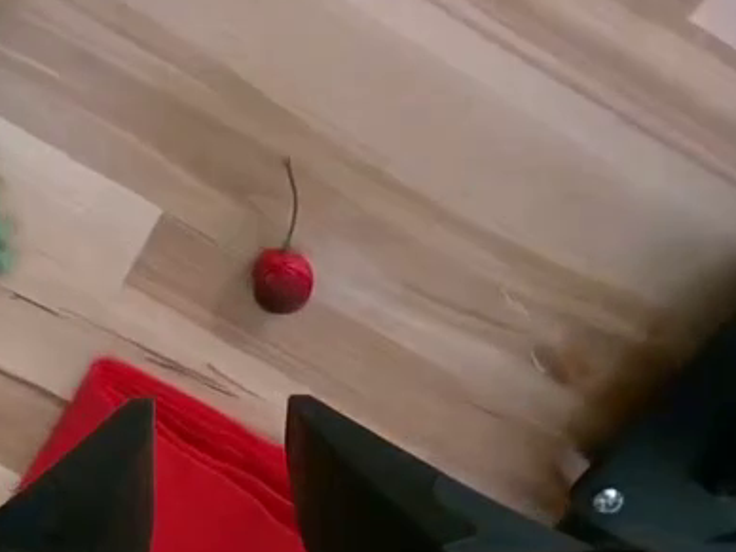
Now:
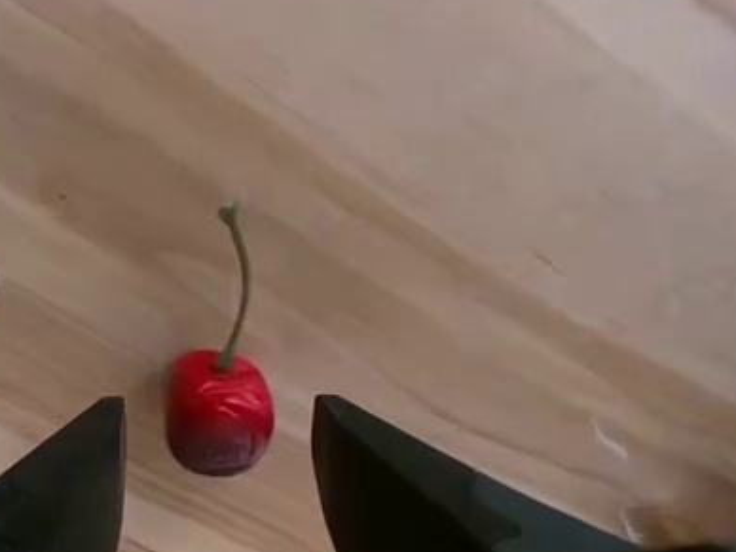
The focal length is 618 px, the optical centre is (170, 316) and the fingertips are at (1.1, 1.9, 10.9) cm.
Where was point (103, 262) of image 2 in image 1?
[219, 202]
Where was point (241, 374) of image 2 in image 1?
[293, 256]
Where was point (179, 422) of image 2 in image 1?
[258, 286]
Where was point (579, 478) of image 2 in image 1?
[500, 329]
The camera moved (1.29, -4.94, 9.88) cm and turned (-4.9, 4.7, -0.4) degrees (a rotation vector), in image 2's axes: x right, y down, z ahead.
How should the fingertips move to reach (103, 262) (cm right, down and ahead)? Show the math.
Match in image 1: (219, 202)
Lens distortion: small
With the camera's turn undone = (219, 202) rotated by (4.9, -4.7, 0.4) degrees = (170, 147)
Parallax in y = 147 - 262 = -115 px
Pixels from centre = 147 - 316 = -169 px
Depth = (focal length * move down - pixels from centre * move ahead) / parallax = (618 * (-4.94) - (-169) * 9.88) / (-115) = (-3052.92 - (-1669.72)) / (-115) = -1383.2 / (-115) = 12.0 cm
Right of the camera = (x - centre x) * depth / focal length = (103 - 170) * 12.0 / 618 = -1.3 cm
Down from the camera = (y - centre y) * depth / focal length = (262 - 316) * 12.0 / 618 = -1.0 cm
From the fingertips = (right, down, depth) - fingertips = (-1.3, -1.0, 12.0) - (1.1, 1.9, 10.9) = (-2.4, -2.9, 1.1) cm
Would closing now pinch that exact spot? no
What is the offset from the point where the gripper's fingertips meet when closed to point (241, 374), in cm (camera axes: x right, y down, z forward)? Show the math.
Match in image 1: (293, 256)
Lens distortion: small
With the camera's turn undone = (293, 256) rotated by (4.9, -4.7, 0.4) degrees = (243, 204)
Parallax in y = 204 - 374 = -170 px
Pixels from centre = 204 - 316 = -112 px
Depth = (focal length * move down - pixels from centre * move ahead) / parallax = (618 * (-4.94) - (-112) * 9.88) / (-170) = (-3052.92 - (-1106.56)) / (-170) = -1946.36 / (-170) = 11.4 cm
Right of the camera = (x - centre x) * depth / focal length = (241 - 170) * 11.4 / 618 = 1.3 cm
Down from the camera = (y - centre y) * depth / focal length = (374 - 316) * 11.4 / 618 = 1.1 cm
From the fingertips = (right, down, depth) - fingertips = (1.3, 1.1, 11.4) - (1.1, 1.9, 10.9) = (0.2, -0.8, 0.5) cm
Would closing now pinch that exact spot? maybe
